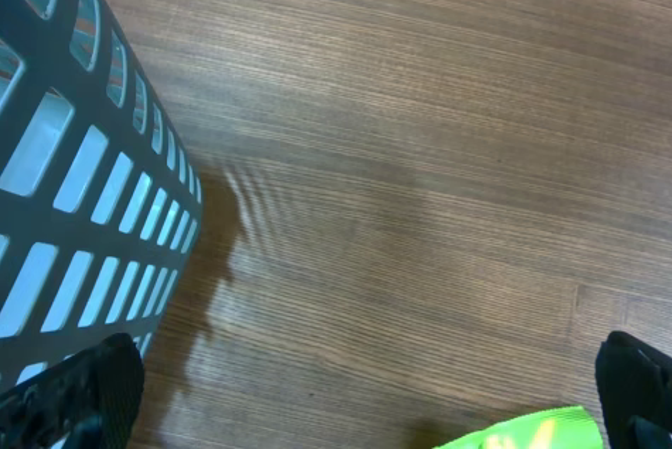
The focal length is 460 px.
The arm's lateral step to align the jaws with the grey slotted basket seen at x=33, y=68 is 78 millimetres to the left.
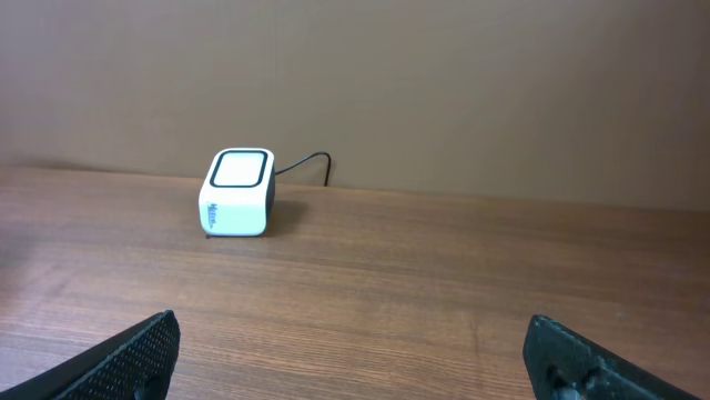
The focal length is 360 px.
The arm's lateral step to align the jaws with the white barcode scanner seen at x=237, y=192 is 154 millimetres to the left.
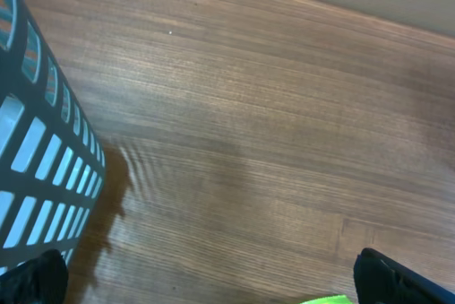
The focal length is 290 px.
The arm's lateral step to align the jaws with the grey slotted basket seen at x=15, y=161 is 87 millimetres to the left.
